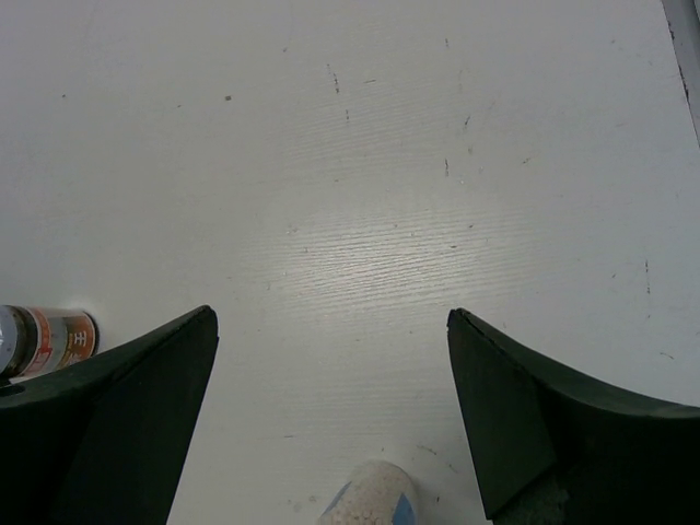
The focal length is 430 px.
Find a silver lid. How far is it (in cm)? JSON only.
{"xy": [8, 327], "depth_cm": 33.3}
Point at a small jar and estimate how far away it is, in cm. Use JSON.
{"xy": [42, 339], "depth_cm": 35.7}
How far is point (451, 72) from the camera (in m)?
0.376
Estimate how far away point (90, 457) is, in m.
0.077
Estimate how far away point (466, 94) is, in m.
0.370
